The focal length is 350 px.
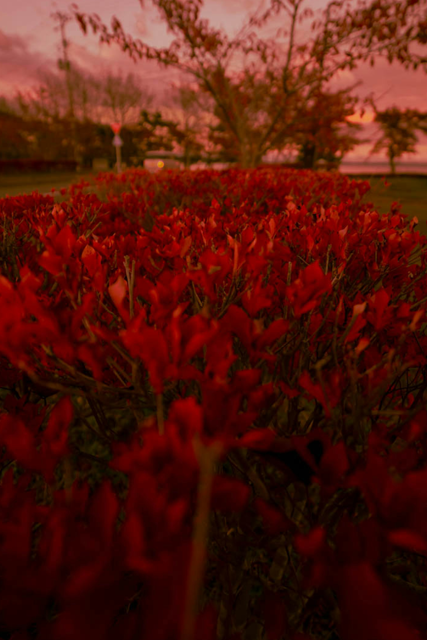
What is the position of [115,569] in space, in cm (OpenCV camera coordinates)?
(-20, 49, 73)

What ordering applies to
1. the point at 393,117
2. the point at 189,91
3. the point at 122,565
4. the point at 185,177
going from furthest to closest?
the point at 393,117
the point at 189,91
the point at 185,177
the point at 122,565

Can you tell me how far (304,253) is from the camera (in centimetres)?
175

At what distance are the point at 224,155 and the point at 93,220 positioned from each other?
121ft

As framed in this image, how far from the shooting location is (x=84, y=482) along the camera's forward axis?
971mm

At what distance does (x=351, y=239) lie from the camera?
5.74ft

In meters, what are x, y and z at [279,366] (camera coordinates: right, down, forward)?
(0.25, 0.17, 1.37)

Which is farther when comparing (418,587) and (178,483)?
(418,587)

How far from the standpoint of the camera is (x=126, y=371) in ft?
4.54

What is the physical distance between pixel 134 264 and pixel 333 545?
1.60 m

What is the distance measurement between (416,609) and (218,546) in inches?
25.6

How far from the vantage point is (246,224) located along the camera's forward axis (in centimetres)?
221

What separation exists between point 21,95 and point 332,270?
58.7m

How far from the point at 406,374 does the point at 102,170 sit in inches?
1335

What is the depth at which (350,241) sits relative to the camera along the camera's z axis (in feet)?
5.77

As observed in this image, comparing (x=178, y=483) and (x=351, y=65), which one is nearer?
(x=178, y=483)

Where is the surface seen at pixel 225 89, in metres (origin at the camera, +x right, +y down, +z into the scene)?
(0.34, -6.43, 9.17)

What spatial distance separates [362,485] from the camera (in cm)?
80

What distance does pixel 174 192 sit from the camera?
4.69m

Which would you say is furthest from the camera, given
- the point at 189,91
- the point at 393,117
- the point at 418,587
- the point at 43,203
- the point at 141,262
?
the point at 393,117

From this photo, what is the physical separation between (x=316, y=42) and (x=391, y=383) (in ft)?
28.1

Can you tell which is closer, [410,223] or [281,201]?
[410,223]

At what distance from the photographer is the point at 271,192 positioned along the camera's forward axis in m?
4.20
